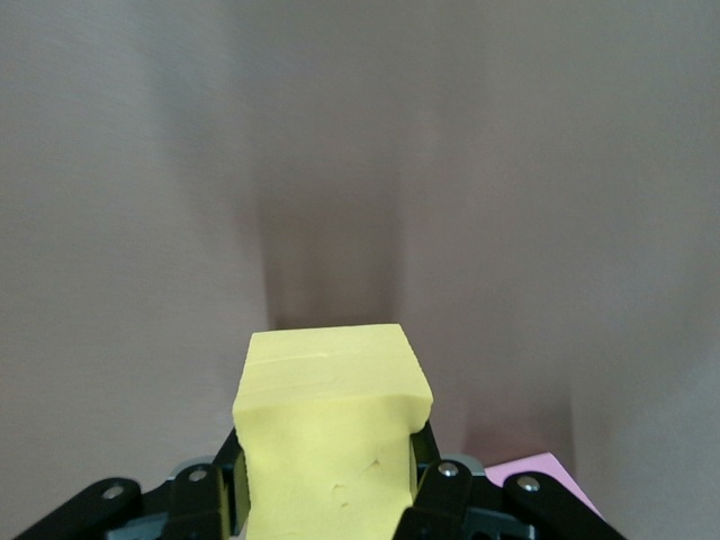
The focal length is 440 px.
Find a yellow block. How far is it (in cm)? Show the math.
Pixel: (331, 402)
Edge pixels: (237, 432), (413, 432)
Span in the image = 413 − 237 = 176 px
True span ≈ 5.1 cm
Distance from the camera = focal length × true span ÷ span in the image = 440 × 5.1 ÷ 176 = 12.8 cm
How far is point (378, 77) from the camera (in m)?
0.194
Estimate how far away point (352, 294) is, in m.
0.216
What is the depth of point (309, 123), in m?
0.193
